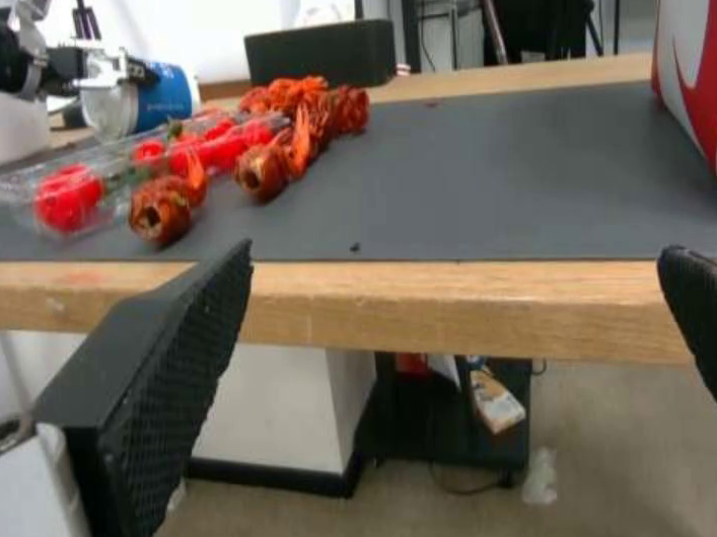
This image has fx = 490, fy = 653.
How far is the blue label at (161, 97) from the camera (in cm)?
61.7
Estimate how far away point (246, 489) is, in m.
1.264
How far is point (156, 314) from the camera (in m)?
0.091
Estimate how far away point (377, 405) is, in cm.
138.5
